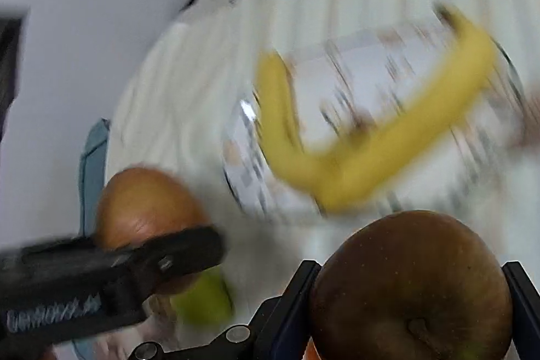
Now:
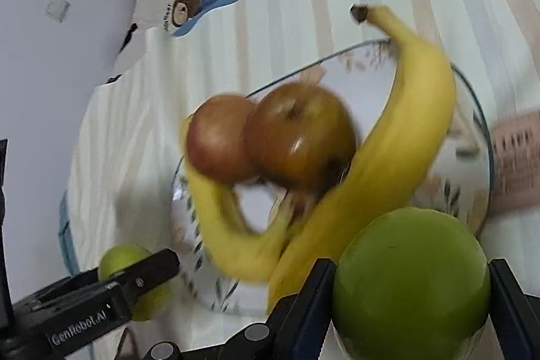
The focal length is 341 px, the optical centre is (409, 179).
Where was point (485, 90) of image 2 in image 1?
[522, 77]
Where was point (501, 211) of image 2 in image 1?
[521, 156]
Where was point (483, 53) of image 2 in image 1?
[524, 54]
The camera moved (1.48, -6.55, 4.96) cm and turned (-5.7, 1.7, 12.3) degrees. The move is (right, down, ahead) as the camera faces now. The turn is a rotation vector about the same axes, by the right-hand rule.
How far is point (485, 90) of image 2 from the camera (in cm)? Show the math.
Match in image 1: (522, 77)
Lens distortion: too large to triangulate
Estimated depth ≈ 17.8 cm
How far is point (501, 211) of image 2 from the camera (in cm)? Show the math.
Match in image 1: (521, 156)
Lens distortion: too large to triangulate
Estimated depth ≈ 16.1 cm
